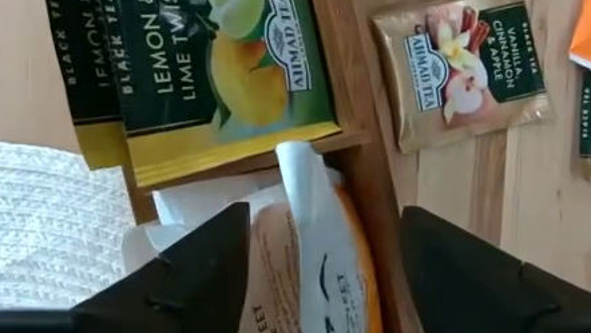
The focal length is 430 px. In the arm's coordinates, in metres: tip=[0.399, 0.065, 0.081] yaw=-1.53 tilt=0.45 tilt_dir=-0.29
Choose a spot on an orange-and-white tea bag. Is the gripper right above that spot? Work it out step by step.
Orange-and-white tea bag: at (313, 269)
Where the gripper would land: (327, 224)
Gap right in the picture ≈ -0.004 m
Gap up in the picture ≈ -0.012 m
Picture right, in the arm's axes = (cos(yaw), sin(yaw)) = (cos(-1.53), sin(-1.53)) = (0.041, -0.999)
Picture up, in the arm's axes = (-sin(yaw), cos(yaw)) = (0.999, 0.041)
Move = gap right * picture right + gap up * picture up = -0.004 * (0.041, -0.999) + (-0.012) * (0.999, 0.041) = (-0.012, 0.004) m
Target = tip + move = (0.399, 0.065) + (-0.012, 0.004) = (0.387, 0.069) m
Length of the move = sqrt((-0.012)^2 + 0.004^2) = 0.013 m
Lined up (within 0.02 m)? 0.013 < 0.02, so yes
